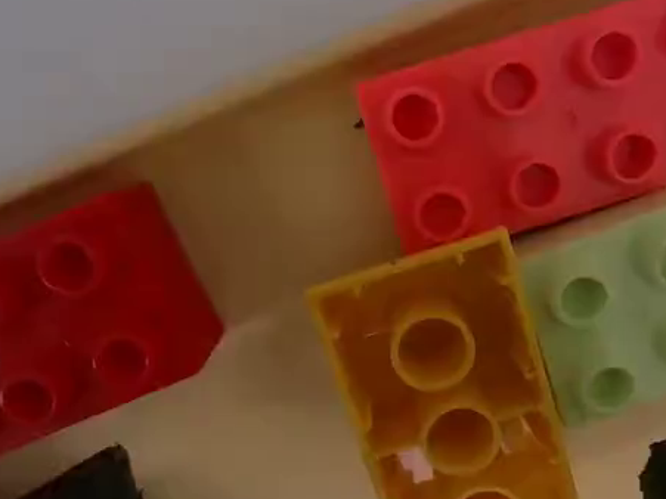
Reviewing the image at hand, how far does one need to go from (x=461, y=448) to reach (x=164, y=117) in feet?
0.241

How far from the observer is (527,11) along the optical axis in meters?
0.096

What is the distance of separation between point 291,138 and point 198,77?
20 millimetres

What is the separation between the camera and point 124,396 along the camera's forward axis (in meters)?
0.096

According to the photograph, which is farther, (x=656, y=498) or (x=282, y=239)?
(x=282, y=239)

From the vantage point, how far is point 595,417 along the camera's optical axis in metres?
0.095

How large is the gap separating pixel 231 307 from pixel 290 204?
23mm

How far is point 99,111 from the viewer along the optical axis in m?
0.108

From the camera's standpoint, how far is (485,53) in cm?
9.1

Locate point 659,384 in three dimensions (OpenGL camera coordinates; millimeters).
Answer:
(56, -23, -93)

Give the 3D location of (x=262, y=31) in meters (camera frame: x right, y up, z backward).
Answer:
(-0.012, 0.038, -0.104)

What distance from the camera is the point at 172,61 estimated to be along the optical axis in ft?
0.347

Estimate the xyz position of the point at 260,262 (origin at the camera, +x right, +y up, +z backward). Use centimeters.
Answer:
(-1.3, -0.2, -11.0)

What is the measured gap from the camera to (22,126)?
10.9 cm

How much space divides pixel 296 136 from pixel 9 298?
53 mm

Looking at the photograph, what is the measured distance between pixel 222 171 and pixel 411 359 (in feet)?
0.157

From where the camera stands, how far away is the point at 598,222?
0.092 m

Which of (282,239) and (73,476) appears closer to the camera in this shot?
(73,476)

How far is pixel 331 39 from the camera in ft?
0.336

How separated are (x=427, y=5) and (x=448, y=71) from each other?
0.043 ft
